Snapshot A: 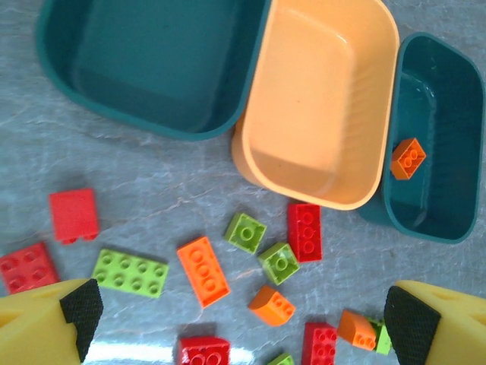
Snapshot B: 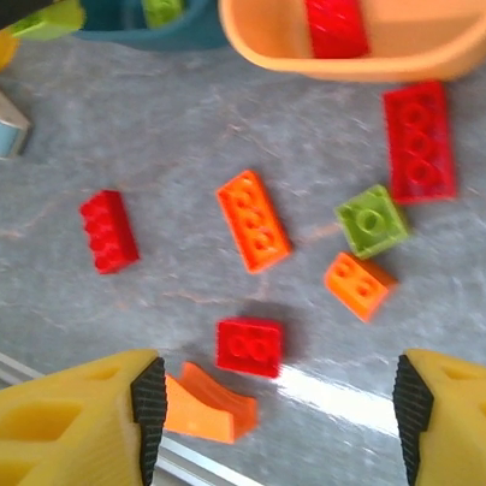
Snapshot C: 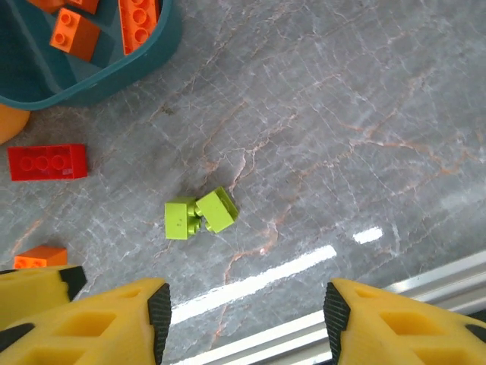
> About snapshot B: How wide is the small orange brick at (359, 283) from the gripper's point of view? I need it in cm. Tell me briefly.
3.5cm wide.
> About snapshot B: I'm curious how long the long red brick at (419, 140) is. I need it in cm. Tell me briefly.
Around 6.5cm long.
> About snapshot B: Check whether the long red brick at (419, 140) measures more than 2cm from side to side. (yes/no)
yes
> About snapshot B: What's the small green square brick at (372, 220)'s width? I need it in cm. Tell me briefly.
About 3.4cm, judging by the image.
